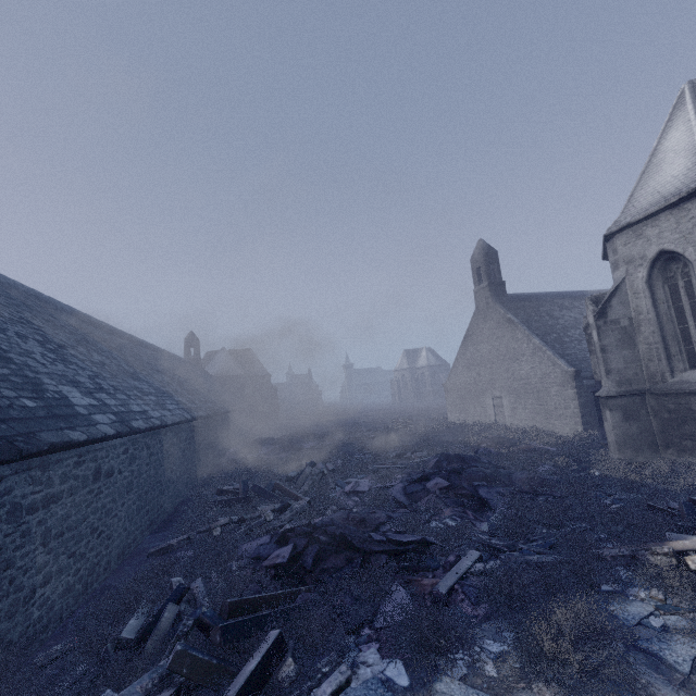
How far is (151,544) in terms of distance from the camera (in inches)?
340

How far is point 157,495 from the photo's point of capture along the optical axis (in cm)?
1015

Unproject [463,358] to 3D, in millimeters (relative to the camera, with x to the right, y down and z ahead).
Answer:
(8991, 802, 27016)

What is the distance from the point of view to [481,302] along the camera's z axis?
966 inches

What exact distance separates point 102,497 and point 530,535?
8502 millimetres

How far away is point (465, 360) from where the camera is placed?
26.8 m

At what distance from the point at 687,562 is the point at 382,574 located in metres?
4.19

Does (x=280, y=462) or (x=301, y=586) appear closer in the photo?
(x=301, y=586)

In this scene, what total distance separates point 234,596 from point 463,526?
4.32 m

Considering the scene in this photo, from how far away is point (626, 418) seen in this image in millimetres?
10789

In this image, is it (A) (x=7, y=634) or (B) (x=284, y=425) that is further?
(B) (x=284, y=425)

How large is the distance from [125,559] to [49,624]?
2.70 meters

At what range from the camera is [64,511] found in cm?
585

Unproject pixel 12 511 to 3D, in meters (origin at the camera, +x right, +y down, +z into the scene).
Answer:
(-4.56, 2.22, 4.73)

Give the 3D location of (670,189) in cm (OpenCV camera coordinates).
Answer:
(935, -459, 1009)

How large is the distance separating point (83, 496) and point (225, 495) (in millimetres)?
4894

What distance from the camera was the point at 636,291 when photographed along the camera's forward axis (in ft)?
35.7

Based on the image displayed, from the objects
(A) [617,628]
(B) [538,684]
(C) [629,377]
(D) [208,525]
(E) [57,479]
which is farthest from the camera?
(C) [629,377]

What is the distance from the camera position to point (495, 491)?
8.62 meters

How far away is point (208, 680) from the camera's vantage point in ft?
11.7

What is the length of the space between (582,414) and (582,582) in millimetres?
14416

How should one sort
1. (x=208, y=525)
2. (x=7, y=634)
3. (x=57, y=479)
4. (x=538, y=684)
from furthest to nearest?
(x=208, y=525) → (x=57, y=479) → (x=7, y=634) → (x=538, y=684)

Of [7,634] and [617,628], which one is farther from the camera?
[7,634]
